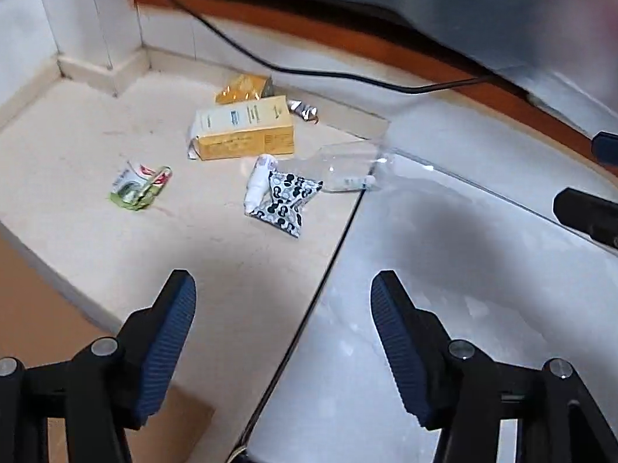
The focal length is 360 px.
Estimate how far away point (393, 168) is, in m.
0.44
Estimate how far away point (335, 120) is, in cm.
46.9
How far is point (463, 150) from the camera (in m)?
0.40
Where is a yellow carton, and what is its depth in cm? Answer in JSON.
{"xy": [252, 127], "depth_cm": 41.3}
